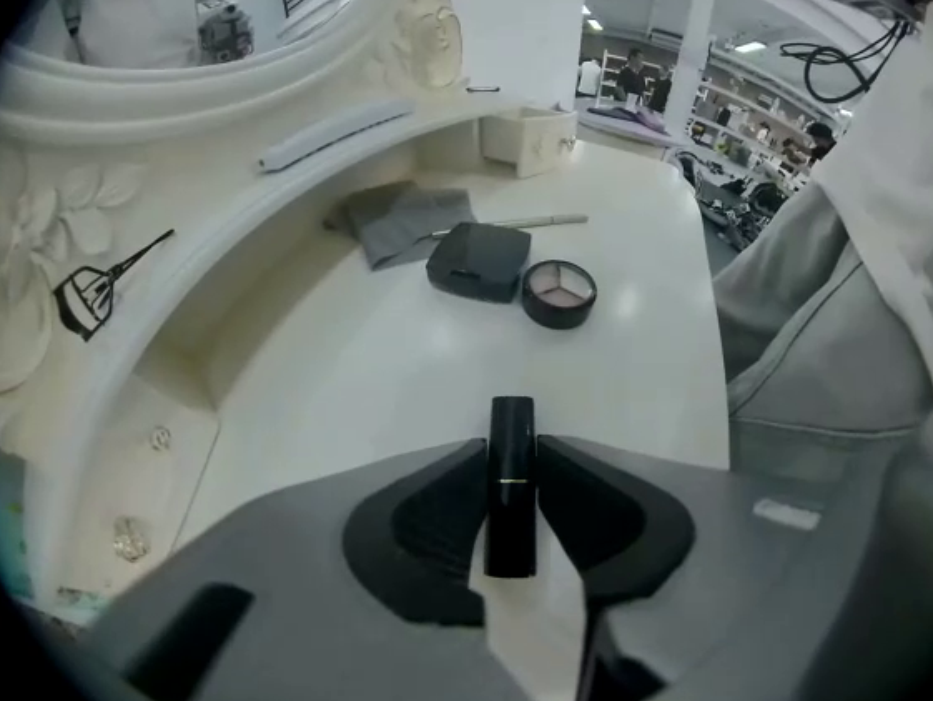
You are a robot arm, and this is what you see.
The depth of the round compact at (557, 288) is 16 centimetres.
The physical width of the round compact at (557, 288) comes out to 5 centimetres.
